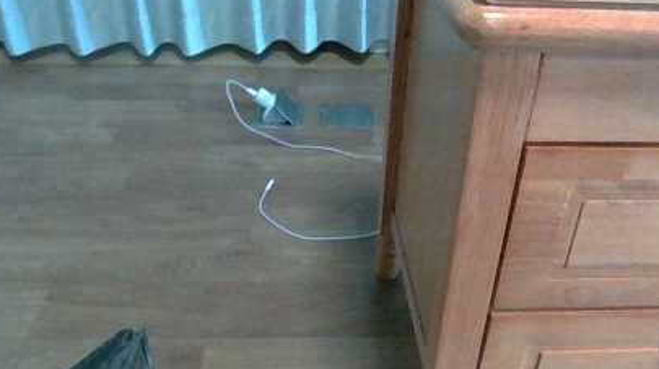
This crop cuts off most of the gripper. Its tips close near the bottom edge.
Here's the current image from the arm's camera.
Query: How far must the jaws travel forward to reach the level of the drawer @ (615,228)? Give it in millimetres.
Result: ~332 millimetres
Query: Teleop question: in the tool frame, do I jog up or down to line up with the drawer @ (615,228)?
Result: Down
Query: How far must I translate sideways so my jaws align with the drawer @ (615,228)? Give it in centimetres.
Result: Right 19.2 centimetres
